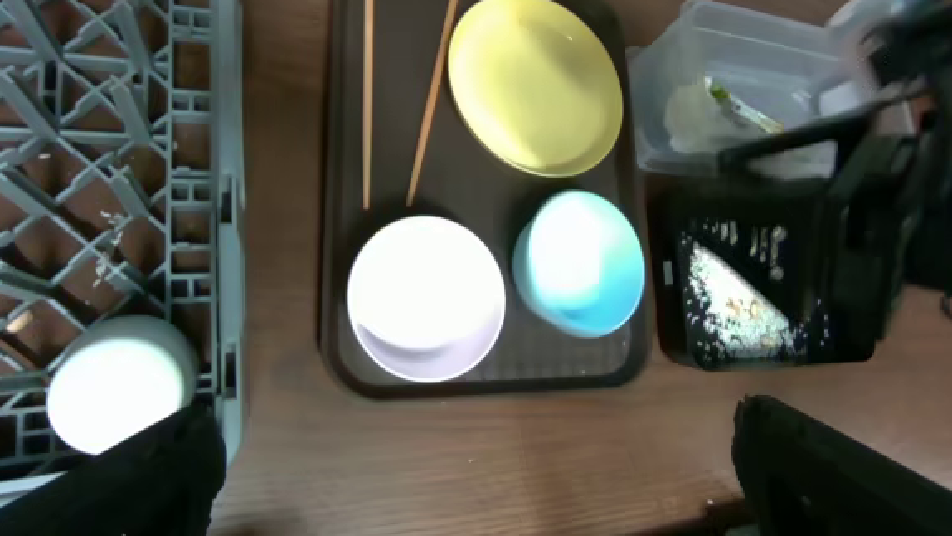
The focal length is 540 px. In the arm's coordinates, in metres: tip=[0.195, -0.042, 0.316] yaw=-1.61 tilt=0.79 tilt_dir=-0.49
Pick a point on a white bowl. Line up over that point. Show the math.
White bowl: at (427, 292)
Spot straight below the gripper: (286, 382)
Error right in the picture ≈ 0.100 m
Error up in the picture ≈ 0.070 m
Picture right, in the arm's axes = (cos(yaw), sin(yaw)) = (cos(-1.61), sin(-1.61)) = (-0.039, -0.999)
Picture up, in the arm's axes = (-sin(yaw), cos(yaw)) = (0.999, -0.039)
Move = error right × picture right + error up × picture up = 0.100 × (-0.039, -0.999) + 0.070 × (0.999, -0.039) = (0.066, -0.103) m
Goal = tip + move = (0.195, -0.042) + (0.066, -0.103) = (0.261, -0.145) m
Distance to move = √(0.066² + (-0.103)²) = 0.122 m
Lined up to begin with (within 0.02 m)? 0.122 ≥ 0.02, so no
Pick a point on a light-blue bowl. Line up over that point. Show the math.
Light-blue bowl: at (578, 253)
Spot straight below the gripper: (286, 382)
Error right in the picture ≈ 0.242 m
Error up in the picture ≈ 0.115 m
Picture right, in the arm's axes = (cos(yaw), sin(yaw)) = (cos(-1.61), sin(-1.61)) = (-0.039, -0.999)
Picture up, in the arm's axes = (-sin(yaw), cos(yaw)) = (0.999, -0.039)
Move = error right × picture right + error up × picture up = 0.242 × (-0.039, -0.999) + 0.115 × (0.999, -0.039) = (0.105, -0.246) m
Goal = tip + move = (0.195, -0.042) + (0.105, -0.246) = (0.300, -0.288) m
Distance to move = √(0.105² + (-0.246)²) = 0.267 m
Lined up to begin with (within 0.02 m)? 0.267 ≥ 0.02, so no
